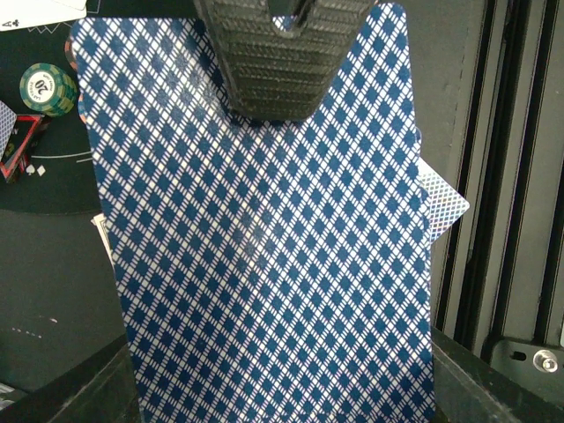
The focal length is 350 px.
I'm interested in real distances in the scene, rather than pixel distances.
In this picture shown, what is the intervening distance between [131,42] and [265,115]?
0.027 metres

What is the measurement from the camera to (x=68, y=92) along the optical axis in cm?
28.8

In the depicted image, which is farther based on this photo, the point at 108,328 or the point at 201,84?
the point at 108,328

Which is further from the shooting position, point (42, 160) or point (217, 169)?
point (42, 160)

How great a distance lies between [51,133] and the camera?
30.2cm

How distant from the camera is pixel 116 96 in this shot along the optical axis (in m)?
0.062

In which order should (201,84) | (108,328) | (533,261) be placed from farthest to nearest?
1. (108,328)
2. (533,261)
3. (201,84)

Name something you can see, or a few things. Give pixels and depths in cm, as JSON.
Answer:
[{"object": "green chip", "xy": [46, 88], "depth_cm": 28.3}, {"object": "face-down card", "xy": [445, 207], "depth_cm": 25.9}]

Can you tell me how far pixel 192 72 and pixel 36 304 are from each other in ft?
1.094

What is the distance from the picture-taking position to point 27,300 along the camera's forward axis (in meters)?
0.306

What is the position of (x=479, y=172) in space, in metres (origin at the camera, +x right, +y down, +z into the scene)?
(0.153, -0.032, 0.267)

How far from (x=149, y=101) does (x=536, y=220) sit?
0.286 metres

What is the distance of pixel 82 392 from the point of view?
55 mm

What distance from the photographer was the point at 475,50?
267 mm

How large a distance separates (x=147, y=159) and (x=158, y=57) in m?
0.018

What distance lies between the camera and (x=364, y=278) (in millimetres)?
70

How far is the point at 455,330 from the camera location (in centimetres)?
27.3

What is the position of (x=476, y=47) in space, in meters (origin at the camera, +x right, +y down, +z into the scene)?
(0.151, -0.130, 0.267)
